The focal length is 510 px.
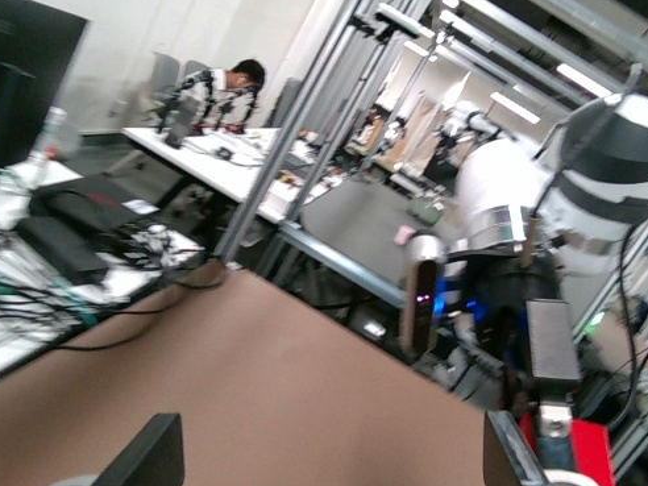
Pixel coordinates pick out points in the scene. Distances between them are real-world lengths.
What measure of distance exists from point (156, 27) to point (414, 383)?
9.251 feet

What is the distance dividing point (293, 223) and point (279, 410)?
1.005 meters

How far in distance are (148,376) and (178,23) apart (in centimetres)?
303.5

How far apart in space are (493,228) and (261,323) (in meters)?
0.756

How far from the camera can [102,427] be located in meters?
0.690

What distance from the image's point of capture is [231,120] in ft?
8.490

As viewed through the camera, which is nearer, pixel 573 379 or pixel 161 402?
pixel 573 379

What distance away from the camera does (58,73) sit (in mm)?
784

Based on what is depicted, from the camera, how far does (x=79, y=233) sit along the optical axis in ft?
3.332

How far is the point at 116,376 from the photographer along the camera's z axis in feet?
2.566

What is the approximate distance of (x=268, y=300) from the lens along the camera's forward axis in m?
1.216

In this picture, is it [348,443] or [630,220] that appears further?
[348,443]

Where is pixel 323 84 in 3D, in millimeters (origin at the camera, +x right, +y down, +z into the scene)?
(0, -353, 1134)

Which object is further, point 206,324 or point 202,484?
point 206,324

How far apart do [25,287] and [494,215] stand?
751 millimetres

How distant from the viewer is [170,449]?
0.148 m

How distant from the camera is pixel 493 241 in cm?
42.6

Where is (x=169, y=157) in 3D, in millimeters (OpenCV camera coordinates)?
(-537, -301, 1825)

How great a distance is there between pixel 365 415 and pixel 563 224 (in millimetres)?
657

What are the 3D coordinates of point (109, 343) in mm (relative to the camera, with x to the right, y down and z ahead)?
(-336, 158, 839)

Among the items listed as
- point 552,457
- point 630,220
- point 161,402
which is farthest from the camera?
point 161,402

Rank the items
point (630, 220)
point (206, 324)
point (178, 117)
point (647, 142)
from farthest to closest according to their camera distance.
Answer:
point (178, 117), point (206, 324), point (630, 220), point (647, 142)

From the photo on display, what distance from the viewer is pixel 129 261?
1059 mm
